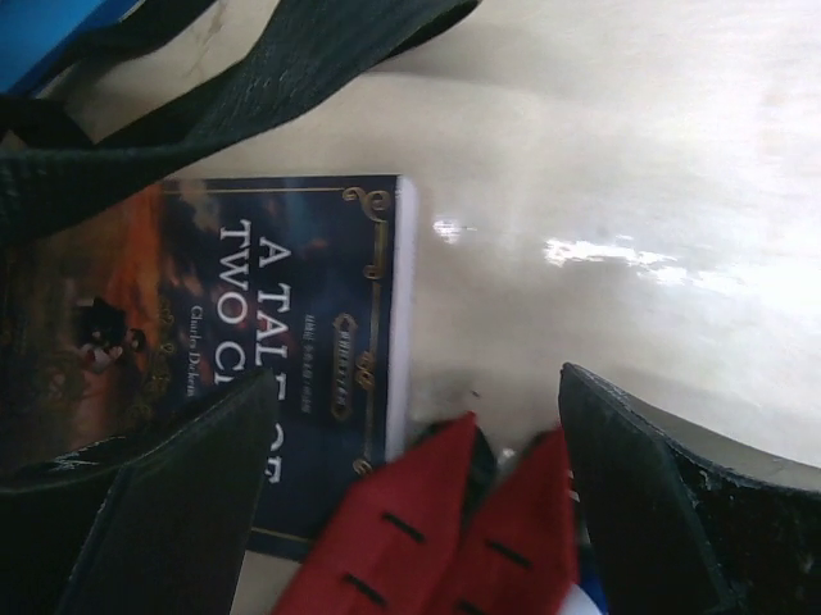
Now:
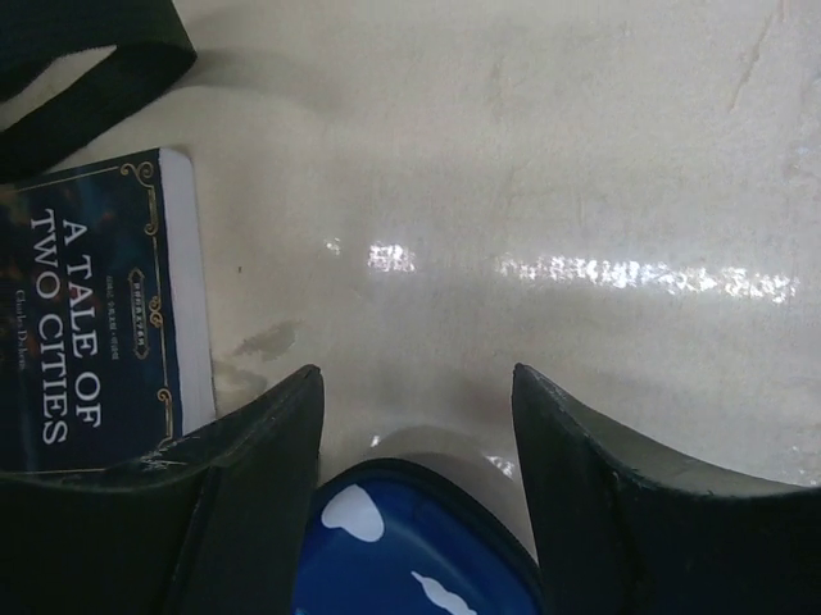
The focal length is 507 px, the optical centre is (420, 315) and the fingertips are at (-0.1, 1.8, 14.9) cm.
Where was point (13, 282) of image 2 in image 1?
[190, 295]
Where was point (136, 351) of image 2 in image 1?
[334, 410]
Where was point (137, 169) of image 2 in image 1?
[366, 198]
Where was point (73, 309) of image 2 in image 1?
[260, 343]
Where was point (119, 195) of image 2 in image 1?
[337, 223]
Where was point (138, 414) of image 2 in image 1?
[327, 481]
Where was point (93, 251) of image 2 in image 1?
[293, 282]
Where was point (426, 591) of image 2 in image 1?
out of view
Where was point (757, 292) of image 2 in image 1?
out of view
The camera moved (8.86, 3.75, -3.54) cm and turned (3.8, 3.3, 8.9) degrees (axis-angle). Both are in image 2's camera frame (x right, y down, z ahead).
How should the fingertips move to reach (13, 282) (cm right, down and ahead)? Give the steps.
Match in image 1: (190, 295)
Lens distortion: small
Without the rotation = (190, 295) rotated by (-3.8, -3.3, -8.9) degrees = (156, 368)
Disparity in x = 156 - 13 = 143 px
Pixels from centre = 156 - 420 = -264 px
Depth = (focal length × move right - pixels from centre × move ahead) / disparity = (507 × 8.86 - (-264) × (-3.54)) / 143 = (4492.02 - 934.56) / 143 = 3557.46 / 143 = 24.9 cm
Right of the camera ≈ -20.4 cm
Down from the camera ≈ -1.7 cm
Offset = (right, down, depth) - fingertips = (-20.4, -1.7, 24.9) - (-0.1, 1.8, 14.9) = (-20.3, -3.5, 10.0) cm
Between the fingers? no
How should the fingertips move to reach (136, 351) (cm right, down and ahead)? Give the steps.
Match in image 1: (334, 410)
Lens distortion: small
Without the rotation = (334, 410) rotated by (-3.8, -3.3, -8.9) degrees = (321, 461)
Disparity in x = 321 - 136 = 185 px
Pixels from centre = 321 - 420 = -99 px
Depth = (focal length × move right - pixels from centre × move ahead) / disparity = (507 × 8.86 - (-99) × (-3.54)) / 185 = (4492.02 - 350.46) / 185 = 4141.56 / 185 = 22.4 cm
Right of the camera ≈ -12.7 cm
Down from the camera ≈ 1.6 cm
Offset = (right, down, depth) - fingertips = (-12.7, 1.6, 22.4) - (-0.1, 1.8, 14.9) = (-12.6, -0.2, 7.5) cm
Between the fingers? no
